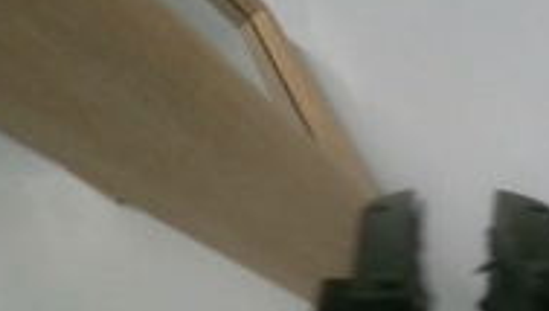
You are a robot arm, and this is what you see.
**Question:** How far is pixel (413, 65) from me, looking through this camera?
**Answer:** 0.224 m

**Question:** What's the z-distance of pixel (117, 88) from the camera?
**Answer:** 0.102 m

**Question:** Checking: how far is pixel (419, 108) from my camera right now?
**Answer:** 0.208 m

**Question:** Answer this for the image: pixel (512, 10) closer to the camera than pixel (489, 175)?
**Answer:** nope

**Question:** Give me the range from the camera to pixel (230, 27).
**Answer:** 0.213 m

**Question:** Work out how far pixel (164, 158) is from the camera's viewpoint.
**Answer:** 0.112 m

